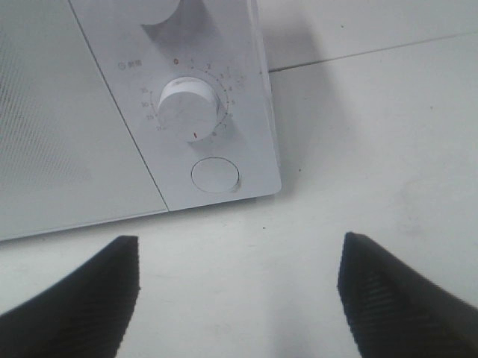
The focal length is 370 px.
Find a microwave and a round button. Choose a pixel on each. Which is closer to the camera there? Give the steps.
Microwave: at (137, 102), depth ≈ 24.0 cm
Round button: at (214, 174), depth ≈ 27.7 cm
Comparison: 24.0 < 27.7
Closer to the camera: microwave
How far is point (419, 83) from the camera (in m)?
0.405
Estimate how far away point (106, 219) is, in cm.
31.2
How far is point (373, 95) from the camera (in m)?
0.405
